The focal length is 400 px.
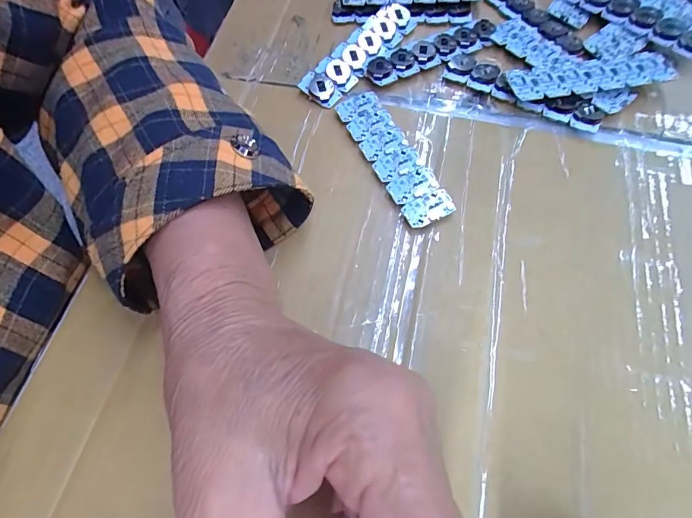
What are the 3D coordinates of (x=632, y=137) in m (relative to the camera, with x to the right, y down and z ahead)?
(0.185, -0.078, 0.256)

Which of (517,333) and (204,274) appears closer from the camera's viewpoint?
(204,274)

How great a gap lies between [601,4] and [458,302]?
261mm

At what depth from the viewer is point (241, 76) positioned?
0.292 meters

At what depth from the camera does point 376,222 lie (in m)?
0.236

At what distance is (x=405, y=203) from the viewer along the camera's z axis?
23.7 cm

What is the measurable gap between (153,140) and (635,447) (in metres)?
0.263

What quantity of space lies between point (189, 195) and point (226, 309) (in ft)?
0.181

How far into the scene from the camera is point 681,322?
0.671 ft

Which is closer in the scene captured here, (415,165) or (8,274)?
(8,274)

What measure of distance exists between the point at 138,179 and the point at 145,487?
137 millimetres

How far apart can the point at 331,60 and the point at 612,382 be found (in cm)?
26.1

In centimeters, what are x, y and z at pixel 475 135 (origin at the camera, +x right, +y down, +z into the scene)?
(8.5, -8.2, 26.2)

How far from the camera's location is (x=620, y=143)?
0.841 ft

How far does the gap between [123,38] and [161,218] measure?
0.390 feet

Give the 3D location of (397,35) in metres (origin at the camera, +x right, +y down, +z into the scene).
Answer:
(0.038, -0.166, 0.296)

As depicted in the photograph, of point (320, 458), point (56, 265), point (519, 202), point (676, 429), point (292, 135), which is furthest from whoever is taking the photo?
point (292, 135)

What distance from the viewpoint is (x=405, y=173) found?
0.801 ft

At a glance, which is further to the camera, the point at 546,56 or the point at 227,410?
the point at 546,56

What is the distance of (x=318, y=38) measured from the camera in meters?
0.299

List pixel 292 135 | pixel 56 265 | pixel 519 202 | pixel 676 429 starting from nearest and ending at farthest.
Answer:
pixel 676 429
pixel 56 265
pixel 519 202
pixel 292 135

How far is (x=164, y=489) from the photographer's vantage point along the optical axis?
175 millimetres

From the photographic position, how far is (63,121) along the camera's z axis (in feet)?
0.655
